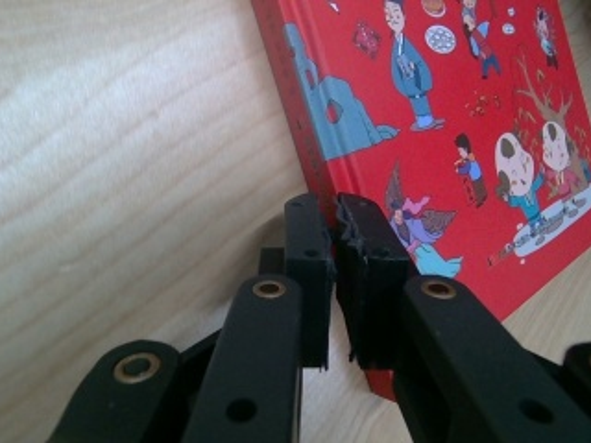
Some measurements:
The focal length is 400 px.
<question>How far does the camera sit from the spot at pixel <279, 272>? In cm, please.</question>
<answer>8.2 cm</answer>
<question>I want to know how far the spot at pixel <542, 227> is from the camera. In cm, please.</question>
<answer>16.9 cm</answer>
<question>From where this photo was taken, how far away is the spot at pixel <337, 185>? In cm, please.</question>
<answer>9.9 cm</answer>
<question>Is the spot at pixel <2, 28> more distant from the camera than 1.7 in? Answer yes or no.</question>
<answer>yes</answer>
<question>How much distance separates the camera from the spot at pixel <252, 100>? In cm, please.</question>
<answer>10.8 cm</answer>
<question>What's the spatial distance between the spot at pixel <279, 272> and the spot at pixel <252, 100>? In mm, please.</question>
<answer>51 mm</answer>
